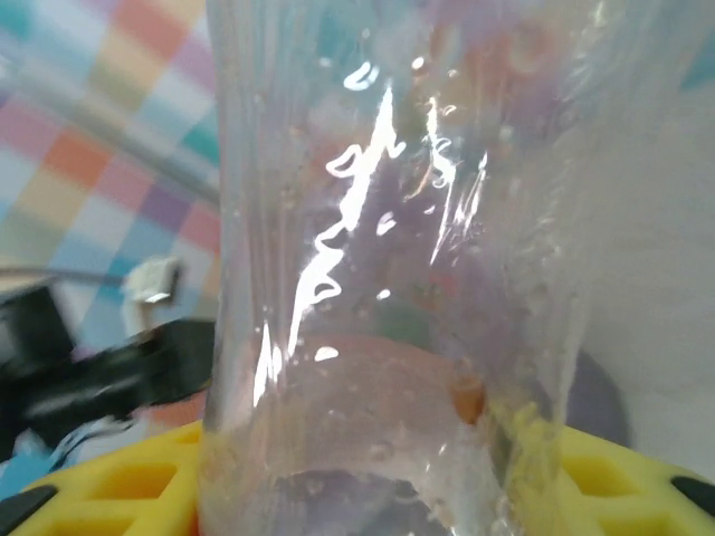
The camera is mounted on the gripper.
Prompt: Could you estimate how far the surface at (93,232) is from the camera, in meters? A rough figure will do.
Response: 0.80 m

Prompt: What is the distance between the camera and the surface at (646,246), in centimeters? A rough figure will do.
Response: 44 cm

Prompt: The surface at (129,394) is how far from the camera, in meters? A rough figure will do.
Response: 0.36 m

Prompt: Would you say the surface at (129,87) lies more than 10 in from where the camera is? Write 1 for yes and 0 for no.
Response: 1

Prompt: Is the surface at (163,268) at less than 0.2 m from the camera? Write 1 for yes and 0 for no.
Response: 0

